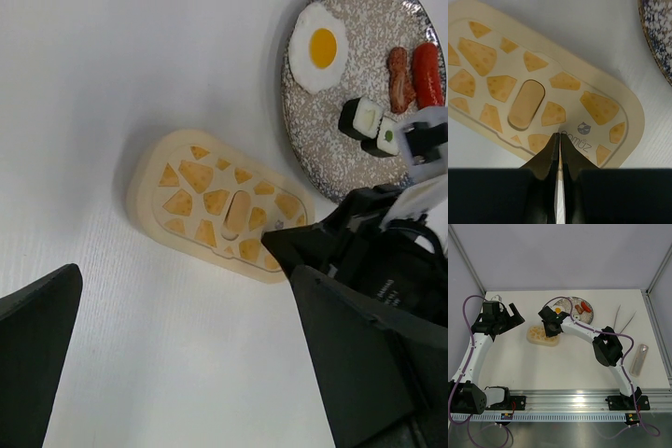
> If the gripper moves 50cm in the direction it points, is it still short of the speckled plate at (332,163), or not? True or false?
False.
> Must the jaws be moved left so they line up with the speckled plate at (332,163)? True or false?
False.
